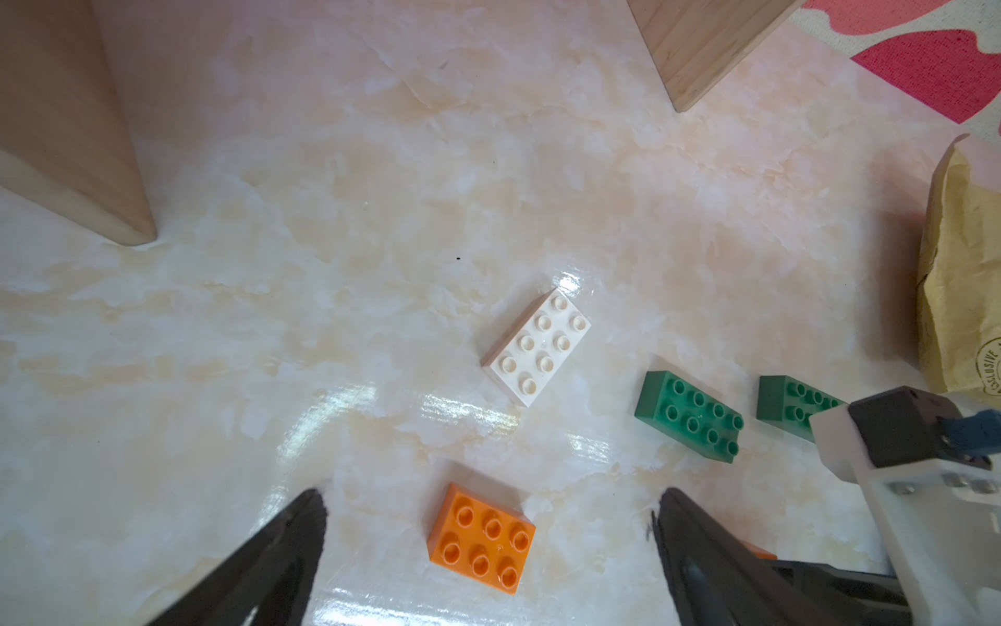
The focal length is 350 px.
<question>If this picture were rotated 180 degrees, would the dark green two-by-four brick near (675,407) end up to the left or right of the orange brick near (481,538)?</question>
<answer>Left.</answer>
<question>To turn away from the dark green two-by-four brick near (675,407), should the wrist camera pan left or right?</question>
<answer>Left.</answer>
